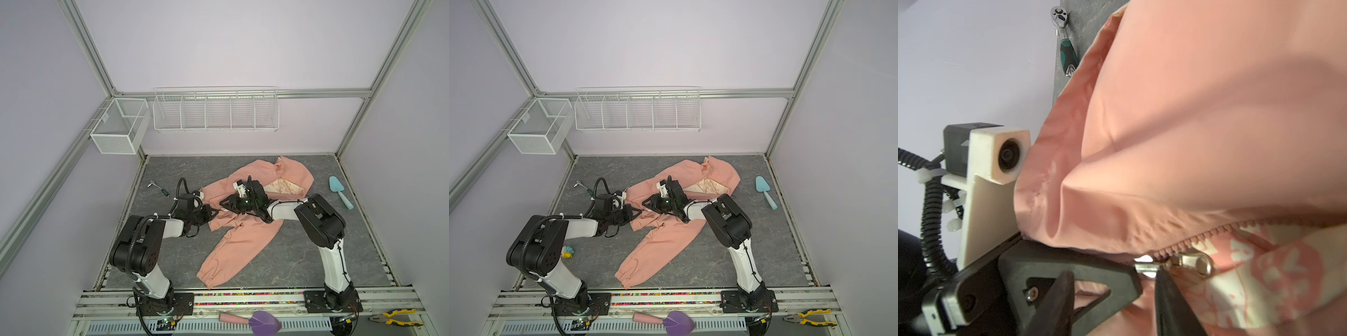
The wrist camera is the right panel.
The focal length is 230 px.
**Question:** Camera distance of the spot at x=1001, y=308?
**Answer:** 0.141 metres

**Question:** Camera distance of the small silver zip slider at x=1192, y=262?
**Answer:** 0.111 metres

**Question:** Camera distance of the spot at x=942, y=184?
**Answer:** 0.147 metres

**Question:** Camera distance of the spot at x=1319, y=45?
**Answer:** 0.076 metres

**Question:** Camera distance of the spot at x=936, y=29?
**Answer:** 0.400 metres

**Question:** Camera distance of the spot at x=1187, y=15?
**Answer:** 0.103 metres

